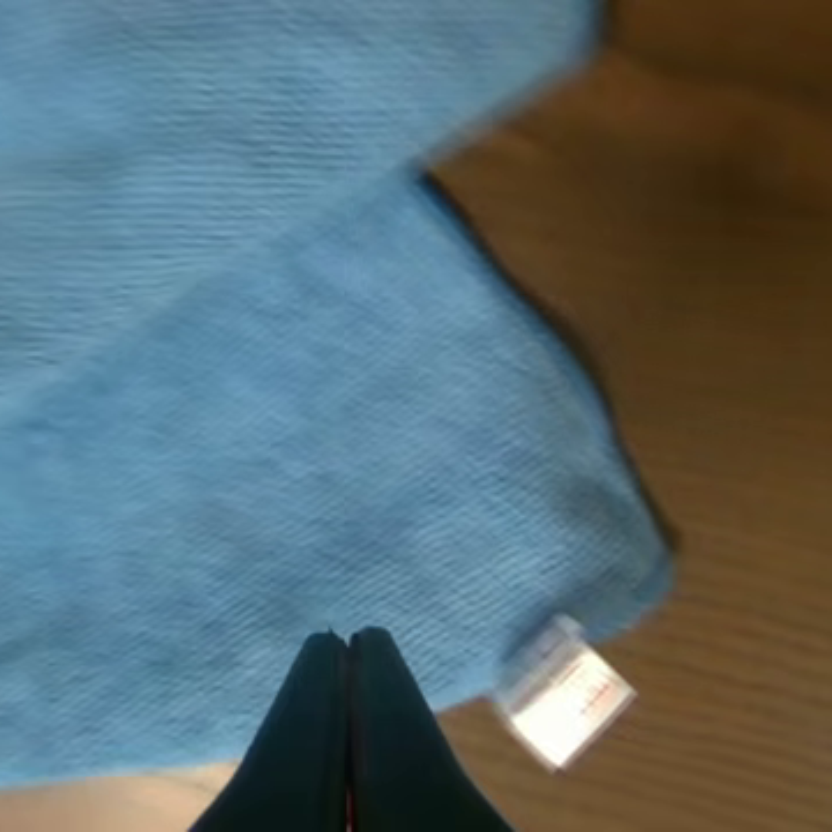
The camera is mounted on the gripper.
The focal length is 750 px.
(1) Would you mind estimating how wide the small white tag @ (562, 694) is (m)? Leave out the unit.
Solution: 0.026
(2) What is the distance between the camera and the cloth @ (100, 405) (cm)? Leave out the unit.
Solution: 17.1
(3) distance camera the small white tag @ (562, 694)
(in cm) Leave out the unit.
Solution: 17.1
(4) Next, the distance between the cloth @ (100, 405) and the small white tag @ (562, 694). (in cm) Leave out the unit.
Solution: 12.4
